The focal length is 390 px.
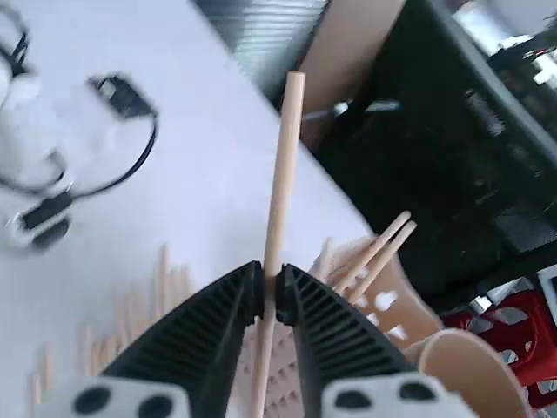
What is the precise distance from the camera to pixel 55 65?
0.416 meters

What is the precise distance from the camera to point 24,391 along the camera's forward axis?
263 millimetres

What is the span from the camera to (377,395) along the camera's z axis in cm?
7.4

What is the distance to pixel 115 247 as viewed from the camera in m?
0.341

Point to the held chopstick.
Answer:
(280, 192)

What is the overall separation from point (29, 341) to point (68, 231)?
0.093 m

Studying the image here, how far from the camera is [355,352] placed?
3.60 inches

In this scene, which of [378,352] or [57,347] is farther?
[57,347]

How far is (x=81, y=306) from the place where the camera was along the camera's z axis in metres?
0.304

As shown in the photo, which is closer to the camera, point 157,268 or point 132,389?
point 132,389

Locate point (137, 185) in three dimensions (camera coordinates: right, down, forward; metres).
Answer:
(-0.146, -0.024, 0.386)

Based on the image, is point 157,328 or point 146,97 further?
point 146,97

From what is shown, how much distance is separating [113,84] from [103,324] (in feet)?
0.872

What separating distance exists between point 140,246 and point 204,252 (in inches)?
2.31

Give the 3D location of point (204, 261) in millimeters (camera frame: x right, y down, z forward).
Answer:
(-79, 50, 375)

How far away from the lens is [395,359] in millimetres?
90

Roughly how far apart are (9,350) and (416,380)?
294 mm

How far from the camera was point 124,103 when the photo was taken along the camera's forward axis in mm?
429
